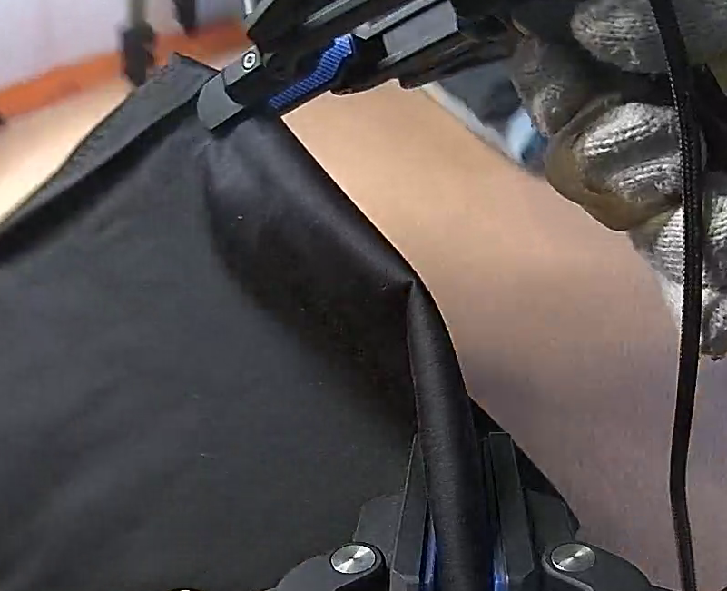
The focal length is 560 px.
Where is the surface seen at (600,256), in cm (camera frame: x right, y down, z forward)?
(13.0, -2.2, 29.0)

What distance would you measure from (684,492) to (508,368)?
0.307 ft

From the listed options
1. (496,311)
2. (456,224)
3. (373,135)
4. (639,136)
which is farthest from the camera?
(373,135)

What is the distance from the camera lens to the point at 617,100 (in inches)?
4.25

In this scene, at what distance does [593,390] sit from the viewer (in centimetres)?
23.1

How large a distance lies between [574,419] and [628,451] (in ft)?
0.089

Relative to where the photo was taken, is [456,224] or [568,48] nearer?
[568,48]

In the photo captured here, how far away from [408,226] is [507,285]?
0.200 ft

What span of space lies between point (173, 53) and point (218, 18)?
0.075 meters

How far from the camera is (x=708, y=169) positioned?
0.330ft

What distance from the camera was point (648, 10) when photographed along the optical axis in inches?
3.53

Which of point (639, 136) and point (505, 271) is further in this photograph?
point (505, 271)

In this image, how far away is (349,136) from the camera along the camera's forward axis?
34.4 cm

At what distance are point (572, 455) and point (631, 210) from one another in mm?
133

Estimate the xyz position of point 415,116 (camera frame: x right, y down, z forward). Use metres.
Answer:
(0.032, -0.121, 0.367)

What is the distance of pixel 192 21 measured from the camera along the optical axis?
1.451 ft

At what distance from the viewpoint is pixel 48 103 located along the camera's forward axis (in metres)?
0.365

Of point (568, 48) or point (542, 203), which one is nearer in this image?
point (568, 48)

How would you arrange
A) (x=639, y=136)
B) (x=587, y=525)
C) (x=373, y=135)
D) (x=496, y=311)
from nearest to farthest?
(x=639, y=136) < (x=587, y=525) < (x=496, y=311) < (x=373, y=135)

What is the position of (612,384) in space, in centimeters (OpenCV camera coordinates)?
(11.1, 4.0, 23.3)

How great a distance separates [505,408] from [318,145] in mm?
198

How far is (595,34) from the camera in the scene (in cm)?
9.8

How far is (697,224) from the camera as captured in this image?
0.319 feet
